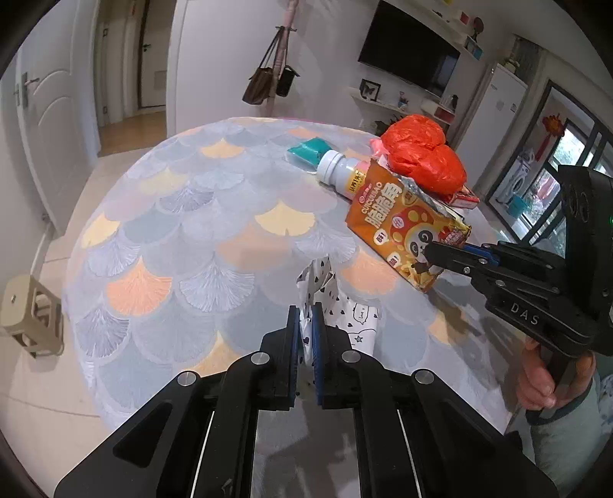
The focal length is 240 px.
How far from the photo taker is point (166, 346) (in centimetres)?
13.0

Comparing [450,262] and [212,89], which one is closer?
[450,262]

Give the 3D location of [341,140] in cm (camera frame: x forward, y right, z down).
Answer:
(38.2, 6.3, -20.4)

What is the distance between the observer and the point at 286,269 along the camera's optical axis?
0.192 metres

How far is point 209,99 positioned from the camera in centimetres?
130.4

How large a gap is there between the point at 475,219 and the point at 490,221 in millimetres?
2737

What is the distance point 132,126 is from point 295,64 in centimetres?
192.1

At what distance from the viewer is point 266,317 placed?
0.163 meters

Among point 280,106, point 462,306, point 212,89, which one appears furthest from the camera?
point 280,106

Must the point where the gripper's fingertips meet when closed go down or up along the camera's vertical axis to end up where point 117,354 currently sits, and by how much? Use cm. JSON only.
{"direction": "down", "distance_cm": 3.5}

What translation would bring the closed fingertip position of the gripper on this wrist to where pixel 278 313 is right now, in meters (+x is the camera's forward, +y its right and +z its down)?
(0.037, -0.020, 0.008)

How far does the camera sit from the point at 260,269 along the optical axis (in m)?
0.187

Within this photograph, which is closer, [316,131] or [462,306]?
[462,306]

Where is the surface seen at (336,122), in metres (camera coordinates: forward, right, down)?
(1.806, 0.259, -1.143)

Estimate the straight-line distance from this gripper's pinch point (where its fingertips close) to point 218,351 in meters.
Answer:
0.065

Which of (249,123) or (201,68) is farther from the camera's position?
(201,68)

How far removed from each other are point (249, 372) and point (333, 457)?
0.356 feet

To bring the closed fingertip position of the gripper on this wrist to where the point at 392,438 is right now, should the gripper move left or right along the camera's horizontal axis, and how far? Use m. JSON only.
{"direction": "right", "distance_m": 0.020}

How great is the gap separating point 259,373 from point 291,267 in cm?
13.0

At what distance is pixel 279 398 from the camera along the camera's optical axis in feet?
0.199

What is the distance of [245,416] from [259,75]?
1.495 metres

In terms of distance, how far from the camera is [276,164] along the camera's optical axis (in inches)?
11.16

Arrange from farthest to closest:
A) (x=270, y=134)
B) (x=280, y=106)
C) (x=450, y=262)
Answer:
(x=280, y=106) > (x=270, y=134) > (x=450, y=262)

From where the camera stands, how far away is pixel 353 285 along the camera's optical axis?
0.197 metres

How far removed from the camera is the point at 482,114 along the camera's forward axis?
169.4cm

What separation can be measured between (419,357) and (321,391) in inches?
5.45

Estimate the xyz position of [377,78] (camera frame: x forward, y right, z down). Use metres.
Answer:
(1.514, 0.599, -1.489)
